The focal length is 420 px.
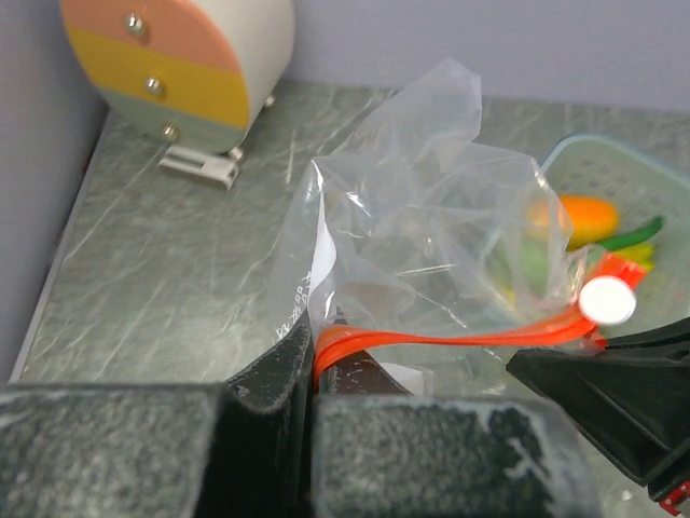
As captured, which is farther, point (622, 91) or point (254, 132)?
point (622, 91)

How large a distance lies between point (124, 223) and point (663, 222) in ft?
2.207

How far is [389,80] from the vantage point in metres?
0.731

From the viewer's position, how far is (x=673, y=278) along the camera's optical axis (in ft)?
1.473

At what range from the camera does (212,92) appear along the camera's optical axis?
0.501 metres

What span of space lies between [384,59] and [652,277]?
1.653ft

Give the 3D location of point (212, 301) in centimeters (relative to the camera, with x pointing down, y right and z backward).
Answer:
(4.9, -16.3, -52.4)

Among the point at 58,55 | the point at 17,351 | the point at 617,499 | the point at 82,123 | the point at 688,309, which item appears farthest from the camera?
the point at 82,123

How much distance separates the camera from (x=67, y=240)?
546mm

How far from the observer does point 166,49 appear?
1.521 ft

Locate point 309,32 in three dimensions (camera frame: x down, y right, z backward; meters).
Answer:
(-0.356, -0.053, -0.652)

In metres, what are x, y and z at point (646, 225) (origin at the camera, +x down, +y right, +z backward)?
(-0.043, 0.352, -0.486)

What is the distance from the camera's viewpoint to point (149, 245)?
55.3 cm

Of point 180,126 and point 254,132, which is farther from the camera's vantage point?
point 254,132

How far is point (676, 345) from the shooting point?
197mm

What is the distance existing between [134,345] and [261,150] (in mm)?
332

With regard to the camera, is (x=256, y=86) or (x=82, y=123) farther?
(x=82, y=123)

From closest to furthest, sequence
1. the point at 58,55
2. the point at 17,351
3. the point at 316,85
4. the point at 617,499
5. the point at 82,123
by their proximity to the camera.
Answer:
the point at 617,499, the point at 17,351, the point at 58,55, the point at 82,123, the point at 316,85

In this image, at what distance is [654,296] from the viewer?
1.510 ft

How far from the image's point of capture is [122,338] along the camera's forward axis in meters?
0.493

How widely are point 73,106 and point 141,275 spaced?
0.931 ft

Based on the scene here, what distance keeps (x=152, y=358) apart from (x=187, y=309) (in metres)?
0.069

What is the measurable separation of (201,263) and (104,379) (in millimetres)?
173
